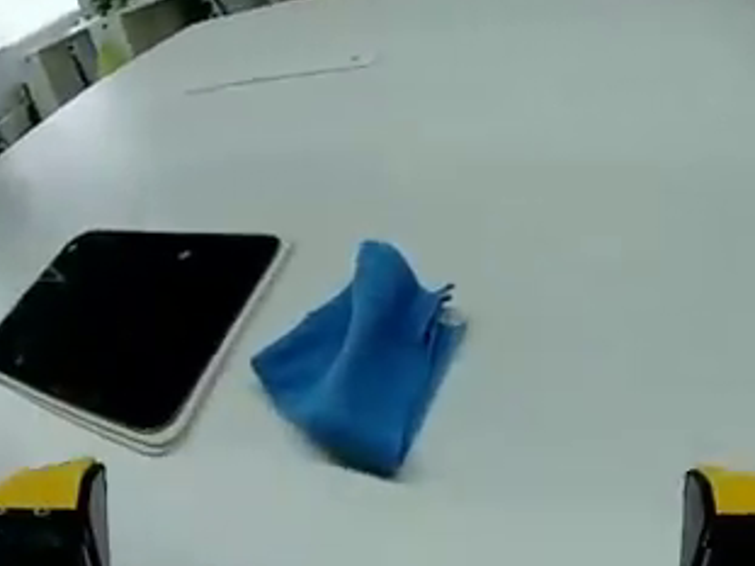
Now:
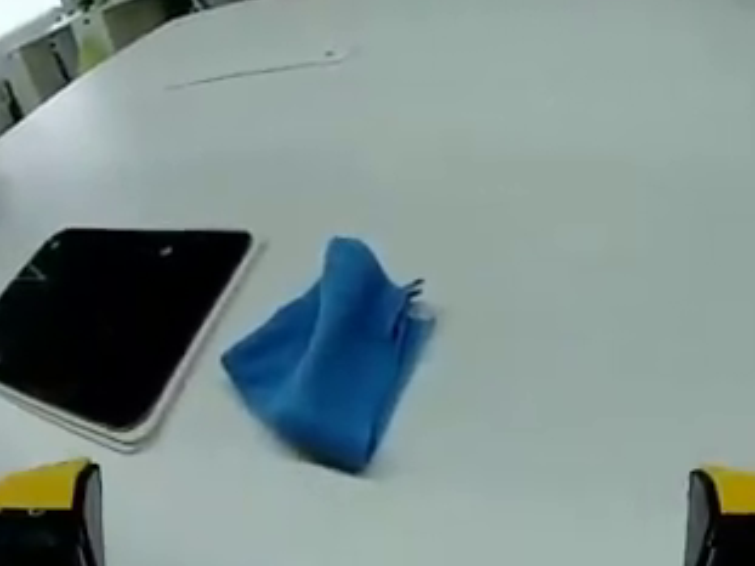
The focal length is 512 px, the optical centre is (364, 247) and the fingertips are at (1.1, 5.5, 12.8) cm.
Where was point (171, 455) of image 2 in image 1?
[199, 457]
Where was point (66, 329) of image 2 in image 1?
[88, 331]
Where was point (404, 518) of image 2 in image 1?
[430, 522]
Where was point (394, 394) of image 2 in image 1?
[426, 398]
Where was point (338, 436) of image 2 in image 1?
[371, 439]
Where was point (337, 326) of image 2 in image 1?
[370, 330]
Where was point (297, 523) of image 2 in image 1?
[326, 526]
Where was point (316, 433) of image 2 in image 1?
[348, 436]
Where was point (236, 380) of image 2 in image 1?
[266, 383]
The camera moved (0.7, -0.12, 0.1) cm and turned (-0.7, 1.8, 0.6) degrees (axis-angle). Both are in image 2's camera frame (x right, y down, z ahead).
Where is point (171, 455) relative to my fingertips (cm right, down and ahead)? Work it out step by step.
Same point in image 1: (199, 457)
Lens distortion: too large to triangulate
Depth by eye ≈ 21.4 cm
Right of the camera ≈ -9.1 cm
Down from the camera ≈ 9.8 cm
From the fingertips = (right, down, depth) − fingertips = (-9.1, 9.8, 21.4) − (1.1, 5.5, 12.8) = (-10.2, 4.3, 8.6) cm
Between the fingers? no
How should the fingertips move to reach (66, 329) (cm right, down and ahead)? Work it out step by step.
Same point in image 1: (88, 331)
Lens distortion: too large to triangulate
Depth by eye ≈ 29.2 cm
Right of the camera ≈ -19.6 cm
Down from the camera ≈ 5.4 cm
From the fingertips = (right, down, depth) − fingertips = (-19.6, 5.4, 29.2) − (1.1, 5.5, 12.8) = (-20.7, -0.1, 16.4) cm
Between the fingers? no
